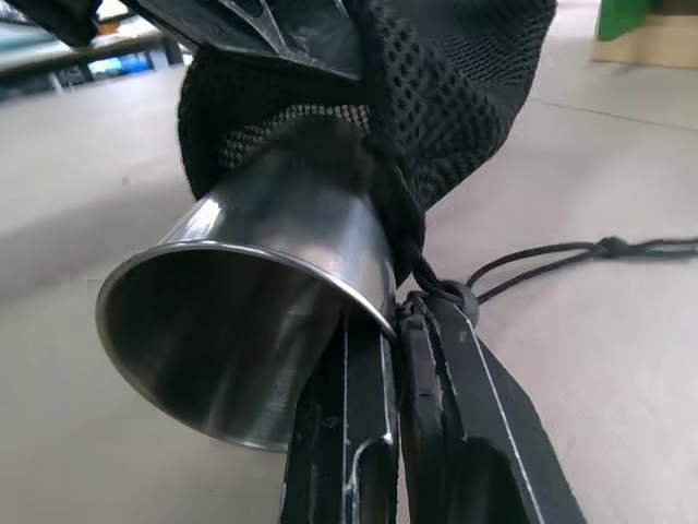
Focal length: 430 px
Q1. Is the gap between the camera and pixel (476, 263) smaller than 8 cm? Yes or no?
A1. no

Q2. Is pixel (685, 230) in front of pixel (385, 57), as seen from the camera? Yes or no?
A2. no

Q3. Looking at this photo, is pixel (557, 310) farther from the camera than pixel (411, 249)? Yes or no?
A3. yes

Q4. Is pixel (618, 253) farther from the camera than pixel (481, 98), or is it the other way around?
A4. pixel (618, 253)

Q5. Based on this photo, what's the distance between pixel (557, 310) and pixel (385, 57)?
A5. 8.4 cm

